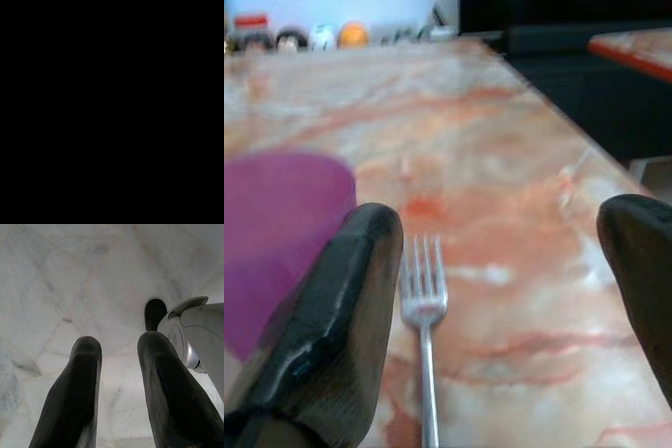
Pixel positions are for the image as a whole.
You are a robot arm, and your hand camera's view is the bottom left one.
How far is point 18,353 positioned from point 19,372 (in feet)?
0.235

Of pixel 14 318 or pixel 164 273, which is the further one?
pixel 14 318

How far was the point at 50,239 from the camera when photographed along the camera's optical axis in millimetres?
594

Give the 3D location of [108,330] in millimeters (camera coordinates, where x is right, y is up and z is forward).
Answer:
(-12, 19, 617)

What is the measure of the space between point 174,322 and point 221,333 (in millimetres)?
129

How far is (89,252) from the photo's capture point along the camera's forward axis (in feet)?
1.935

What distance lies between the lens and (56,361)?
2.159 feet

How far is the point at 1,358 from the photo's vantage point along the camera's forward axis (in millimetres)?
682

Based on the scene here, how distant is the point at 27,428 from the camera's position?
717 mm

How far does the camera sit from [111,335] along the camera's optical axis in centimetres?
61.9

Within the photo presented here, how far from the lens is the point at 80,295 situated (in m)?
0.605

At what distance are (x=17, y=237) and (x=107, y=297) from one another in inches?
14.27

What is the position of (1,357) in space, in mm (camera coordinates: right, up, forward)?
(-413, -79, 681)

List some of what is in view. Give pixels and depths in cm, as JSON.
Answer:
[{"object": "pale tiled floor", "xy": [25, 294], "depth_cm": 62.4}]

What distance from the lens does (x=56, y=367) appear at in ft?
2.172

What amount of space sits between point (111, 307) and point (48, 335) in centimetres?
24.0

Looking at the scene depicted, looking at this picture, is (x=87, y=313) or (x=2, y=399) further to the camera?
(x=2, y=399)
